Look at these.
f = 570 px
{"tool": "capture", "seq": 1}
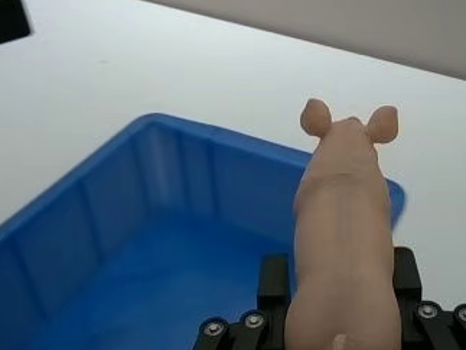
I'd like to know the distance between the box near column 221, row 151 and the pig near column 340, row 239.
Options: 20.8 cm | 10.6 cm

20.8 cm

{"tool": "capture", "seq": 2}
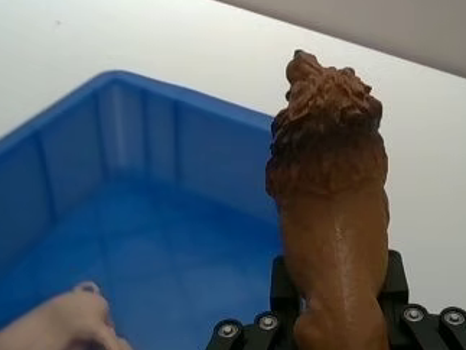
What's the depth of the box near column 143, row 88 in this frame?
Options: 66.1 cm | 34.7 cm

34.7 cm

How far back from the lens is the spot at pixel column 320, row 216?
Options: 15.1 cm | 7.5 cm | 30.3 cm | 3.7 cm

15.1 cm

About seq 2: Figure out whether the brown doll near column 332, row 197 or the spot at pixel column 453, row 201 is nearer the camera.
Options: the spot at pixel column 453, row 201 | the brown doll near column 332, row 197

the brown doll near column 332, row 197

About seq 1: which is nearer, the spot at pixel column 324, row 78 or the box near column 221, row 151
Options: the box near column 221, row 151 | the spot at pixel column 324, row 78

the box near column 221, row 151

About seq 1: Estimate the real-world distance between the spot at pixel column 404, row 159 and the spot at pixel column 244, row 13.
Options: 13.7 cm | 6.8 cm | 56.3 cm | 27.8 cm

27.8 cm

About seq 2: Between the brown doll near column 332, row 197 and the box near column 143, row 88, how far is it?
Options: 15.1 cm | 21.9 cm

21.9 cm

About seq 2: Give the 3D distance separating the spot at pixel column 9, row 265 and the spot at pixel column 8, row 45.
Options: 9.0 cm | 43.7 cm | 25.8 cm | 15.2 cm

25.8 cm

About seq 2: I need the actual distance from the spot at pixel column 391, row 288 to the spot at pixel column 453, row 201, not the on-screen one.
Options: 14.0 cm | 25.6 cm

25.6 cm

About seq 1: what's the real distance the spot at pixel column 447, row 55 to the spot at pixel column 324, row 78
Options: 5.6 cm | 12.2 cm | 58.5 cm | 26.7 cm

12.2 cm

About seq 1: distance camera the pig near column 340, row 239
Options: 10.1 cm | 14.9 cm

14.9 cm

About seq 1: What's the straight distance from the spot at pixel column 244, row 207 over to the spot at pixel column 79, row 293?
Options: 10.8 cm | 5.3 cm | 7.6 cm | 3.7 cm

10.8 cm

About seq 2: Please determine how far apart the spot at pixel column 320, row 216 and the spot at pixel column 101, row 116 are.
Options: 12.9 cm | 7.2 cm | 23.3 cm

23.3 cm

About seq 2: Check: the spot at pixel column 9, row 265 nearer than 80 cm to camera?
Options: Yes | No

Yes

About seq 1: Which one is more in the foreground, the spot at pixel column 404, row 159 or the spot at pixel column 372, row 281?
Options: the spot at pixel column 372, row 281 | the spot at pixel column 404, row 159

the spot at pixel column 372, row 281

